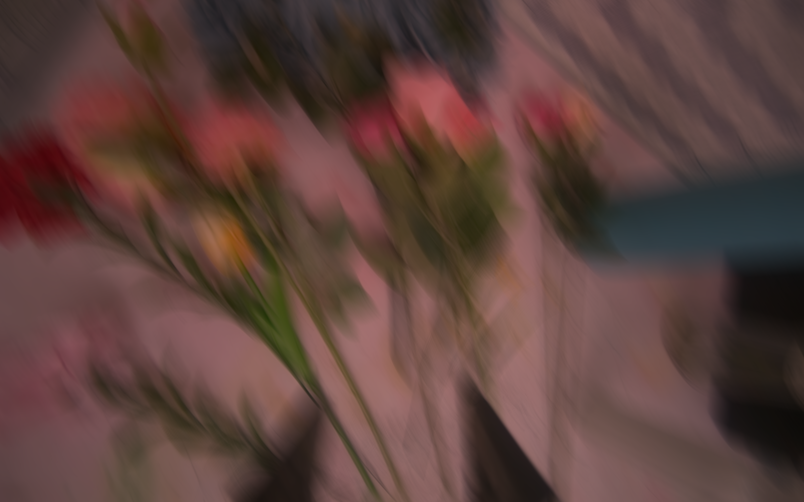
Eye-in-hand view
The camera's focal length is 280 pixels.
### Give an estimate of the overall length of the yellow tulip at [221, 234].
43 mm

